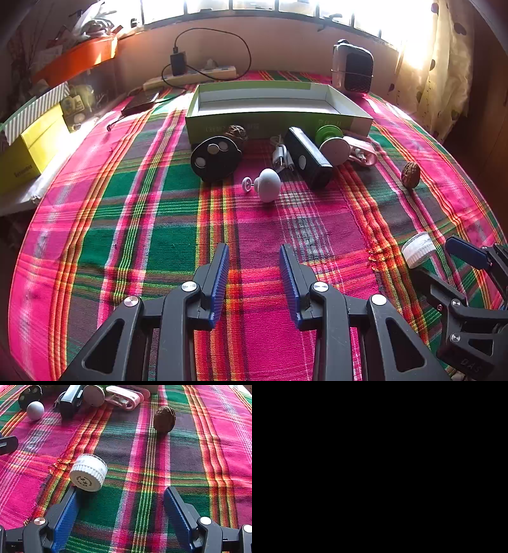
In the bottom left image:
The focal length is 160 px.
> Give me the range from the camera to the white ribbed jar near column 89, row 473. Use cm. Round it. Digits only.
10
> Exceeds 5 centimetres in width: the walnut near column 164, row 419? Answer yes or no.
No
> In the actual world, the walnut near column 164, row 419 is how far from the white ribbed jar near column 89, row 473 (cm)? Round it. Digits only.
10
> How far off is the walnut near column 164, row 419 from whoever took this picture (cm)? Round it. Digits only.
16
